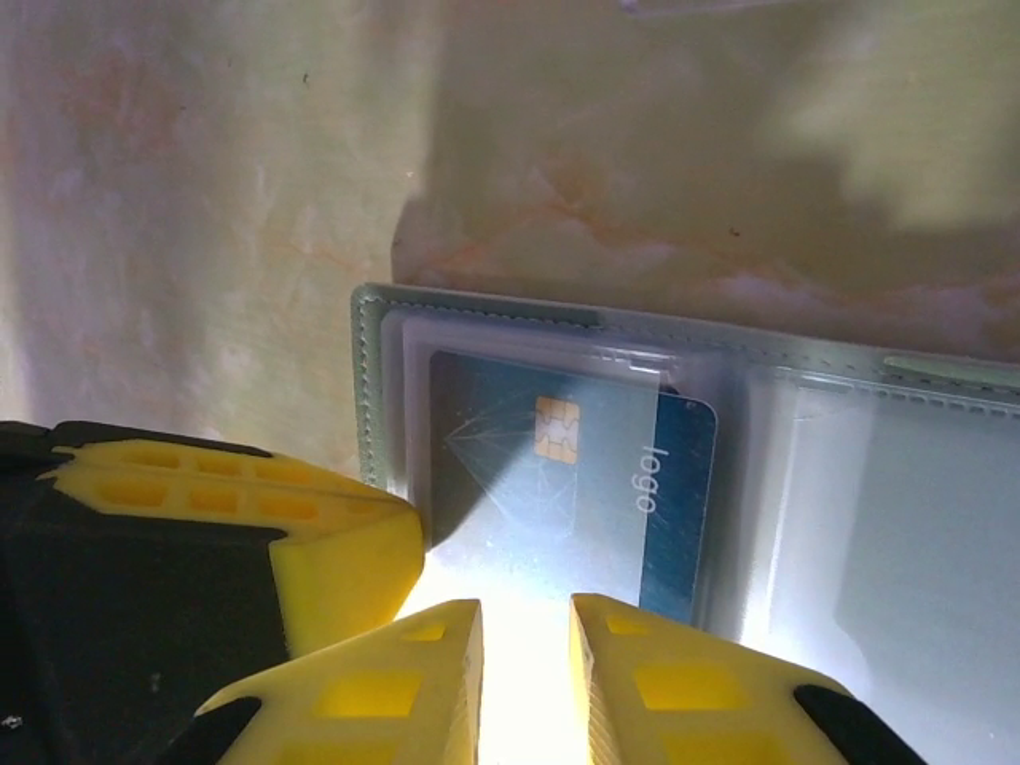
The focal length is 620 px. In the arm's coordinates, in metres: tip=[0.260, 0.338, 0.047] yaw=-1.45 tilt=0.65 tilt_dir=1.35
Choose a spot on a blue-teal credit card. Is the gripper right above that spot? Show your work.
Blue-teal credit card: pixel (571, 477)
Spot straight below the gripper: (590, 569)
Error right in the picture ≈ -0.003 m
Error up in the picture ≈ 0.016 m
Picture right, in the arm's axes = (cos(yaw), sin(yaw)) = (cos(-1.45), sin(-1.45)) = (0.121, -0.993)
Picture up, in the arm's axes = (-sin(yaw), cos(yaw)) = (0.993, 0.121)
Move = error right · picture right + error up · picture up = -0.003 · (0.121, -0.993) + 0.016 · (0.993, 0.121) = (0.016, 0.005) m
New position = tip + move = (0.260, 0.338) + (0.016, 0.005) = (0.276, 0.343) m
Length of the move = √(0.016² + 0.005²) = 0.017 m
Lined up (within 0.02 m)? 0.017 < 0.02, so yes
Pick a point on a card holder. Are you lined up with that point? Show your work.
Card holder: pixel (858, 558)
Spot straight below the gripper: (590, 569)
Error right in the picture ≈ 0.041 m
Error up in the picture ≈ 0.010 m
Picture right, in the arm's axes = (cos(yaw), sin(yaw)) = (cos(-1.45), sin(-1.45)) = (0.121, -0.993)
Picture up, in the arm's axes = (-sin(yaw), cos(yaw)) = (0.993, 0.121)
Move = error right · picture right + error up · picture up = 0.041 · (0.121, -0.993) + 0.010 · (0.993, 0.121) = (0.015, -0.040) m
New position = tip + move = (0.260, 0.338) + (0.015, -0.040) = (0.275, 0.298) m
Length of the move = √(0.015² + (-0.040)²) = 0.043 m
Lined up (within 0.02 m)? 0.043 ≥ 0.02, so no
